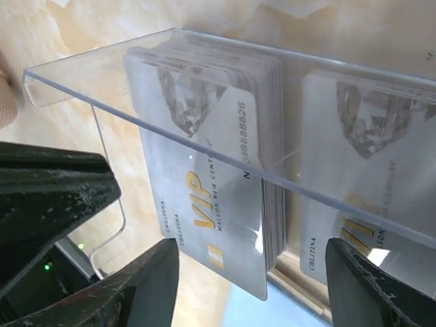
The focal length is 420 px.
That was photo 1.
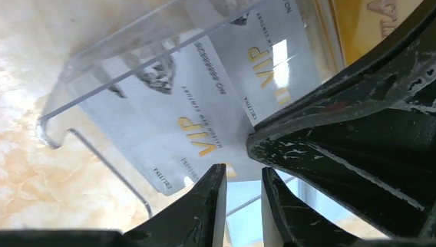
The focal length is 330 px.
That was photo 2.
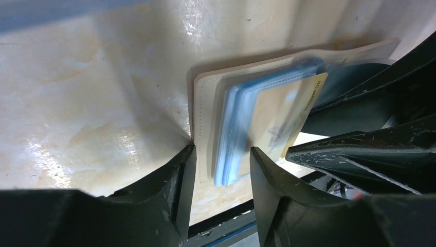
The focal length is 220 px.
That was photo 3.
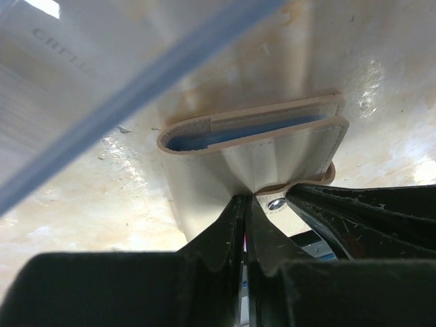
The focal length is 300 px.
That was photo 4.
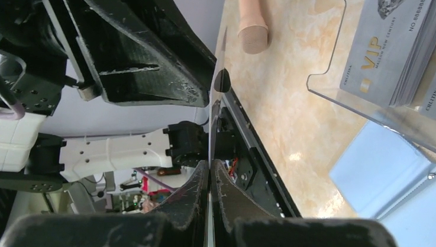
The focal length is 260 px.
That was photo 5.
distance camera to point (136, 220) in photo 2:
246 mm
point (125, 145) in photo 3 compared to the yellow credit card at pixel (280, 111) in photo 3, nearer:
point (125, 145) in photo 3
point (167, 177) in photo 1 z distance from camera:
172 mm
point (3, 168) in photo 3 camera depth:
98 mm
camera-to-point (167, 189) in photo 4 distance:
149 mm
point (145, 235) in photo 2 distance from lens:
73 mm
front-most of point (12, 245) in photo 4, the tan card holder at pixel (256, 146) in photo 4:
the tan card holder at pixel (256, 146) in photo 4
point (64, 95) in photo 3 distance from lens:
88 mm
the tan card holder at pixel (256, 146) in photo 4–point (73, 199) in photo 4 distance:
86 mm
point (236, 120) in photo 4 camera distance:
114 mm
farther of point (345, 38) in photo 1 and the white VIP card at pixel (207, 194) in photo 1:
the white VIP card at pixel (207, 194) in photo 1
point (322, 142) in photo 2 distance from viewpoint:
123 mm
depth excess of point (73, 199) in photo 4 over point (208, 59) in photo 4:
44 mm
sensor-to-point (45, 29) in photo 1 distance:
256 mm
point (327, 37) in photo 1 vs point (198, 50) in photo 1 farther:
point (198, 50) in photo 1
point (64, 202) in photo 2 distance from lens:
223 mm
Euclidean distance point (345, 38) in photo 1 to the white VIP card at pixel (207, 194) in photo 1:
72 mm
